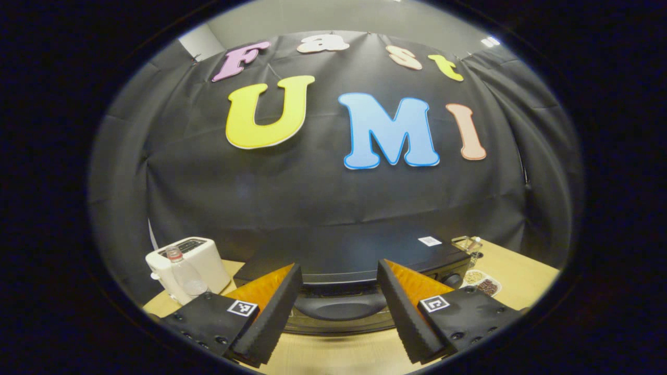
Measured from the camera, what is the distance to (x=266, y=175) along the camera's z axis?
50.3 cm

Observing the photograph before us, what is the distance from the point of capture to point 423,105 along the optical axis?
535 millimetres

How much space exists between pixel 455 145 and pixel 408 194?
1.134 ft

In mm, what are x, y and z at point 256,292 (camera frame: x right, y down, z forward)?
(-53, 79, 86)

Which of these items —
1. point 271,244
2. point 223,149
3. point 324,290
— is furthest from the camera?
point 223,149

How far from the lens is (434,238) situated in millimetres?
262

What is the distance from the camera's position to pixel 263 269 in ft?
0.662

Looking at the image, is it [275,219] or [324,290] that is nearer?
[324,290]

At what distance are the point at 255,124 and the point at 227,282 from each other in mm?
603

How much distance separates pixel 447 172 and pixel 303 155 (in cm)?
53.5

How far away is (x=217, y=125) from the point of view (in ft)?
1.563

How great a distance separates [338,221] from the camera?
517mm

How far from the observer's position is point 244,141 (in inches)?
19.08

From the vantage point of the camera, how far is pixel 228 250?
0.510 metres

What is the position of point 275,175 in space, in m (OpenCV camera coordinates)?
(-0.182, -0.058, 0.505)

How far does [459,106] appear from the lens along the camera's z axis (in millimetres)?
548

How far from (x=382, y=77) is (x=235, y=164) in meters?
0.698

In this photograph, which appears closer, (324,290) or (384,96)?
(324,290)

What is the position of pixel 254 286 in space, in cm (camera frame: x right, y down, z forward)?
(-5.8, 8.0, 9.4)

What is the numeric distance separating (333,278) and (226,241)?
1.717 ft

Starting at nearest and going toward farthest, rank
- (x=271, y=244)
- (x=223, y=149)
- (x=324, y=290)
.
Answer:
(x=324, y=290), (x=271, y=244), (x=223, y=149)

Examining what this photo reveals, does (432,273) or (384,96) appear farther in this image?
(384,96)

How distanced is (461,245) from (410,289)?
47.2 cm
